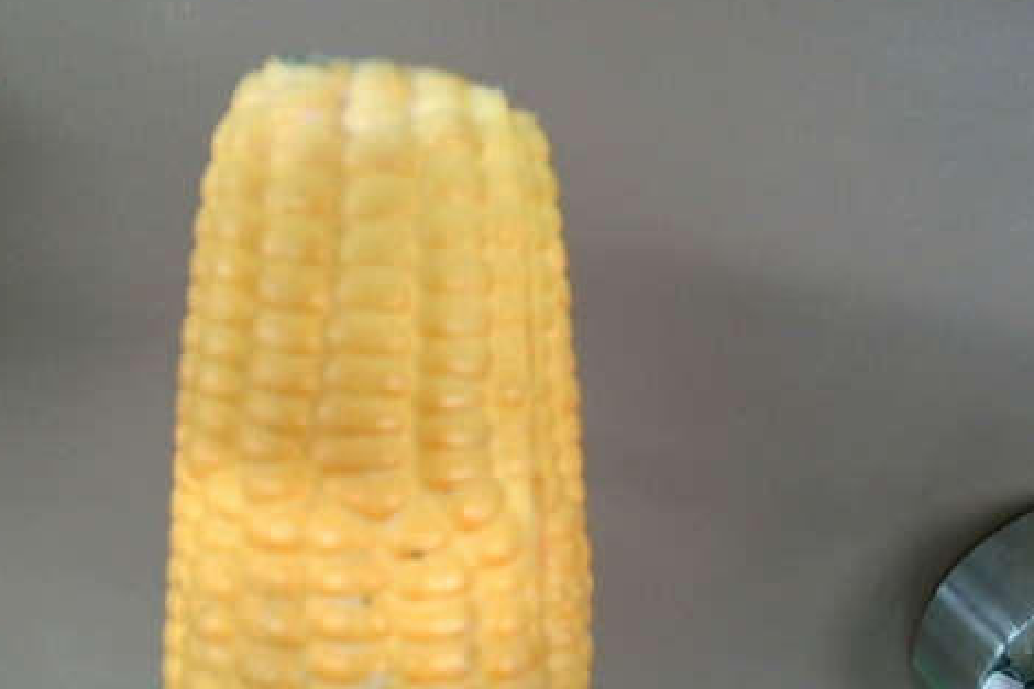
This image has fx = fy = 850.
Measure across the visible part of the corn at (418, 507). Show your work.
Real span ≈ 4.8 cm
Opposite edges: (172, 507), (581, 507)
Span in pixels = 581 - 172 = 409 px
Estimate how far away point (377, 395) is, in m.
0.088
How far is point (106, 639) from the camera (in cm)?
62.0
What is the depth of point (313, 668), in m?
0.086
